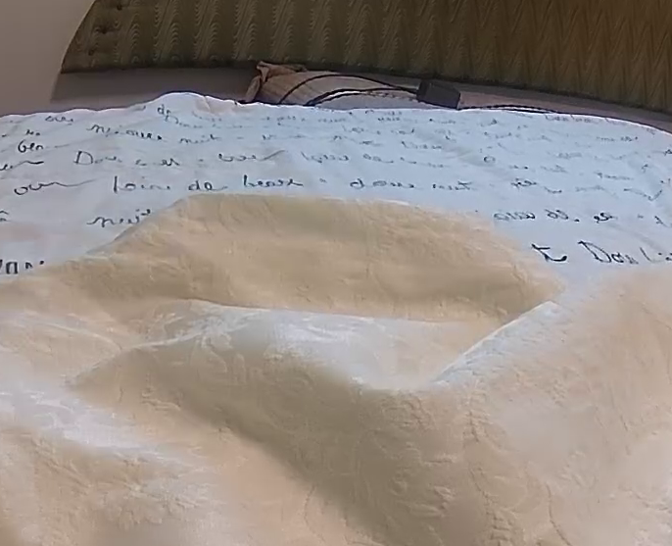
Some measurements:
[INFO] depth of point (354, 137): 24.8 in
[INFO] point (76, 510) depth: 5.9 in
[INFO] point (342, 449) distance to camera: 6.5 in
